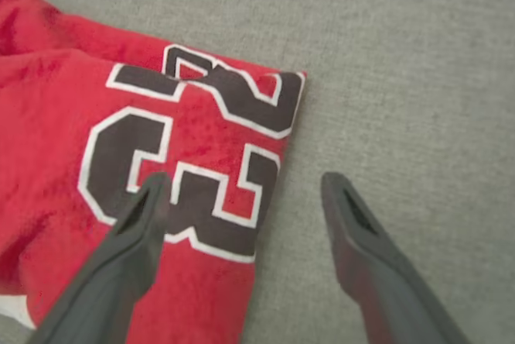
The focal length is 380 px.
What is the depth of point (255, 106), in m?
0.147
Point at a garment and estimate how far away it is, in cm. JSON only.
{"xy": [40, 104], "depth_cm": 16.0}
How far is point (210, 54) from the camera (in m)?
0.185
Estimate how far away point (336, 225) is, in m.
0.091
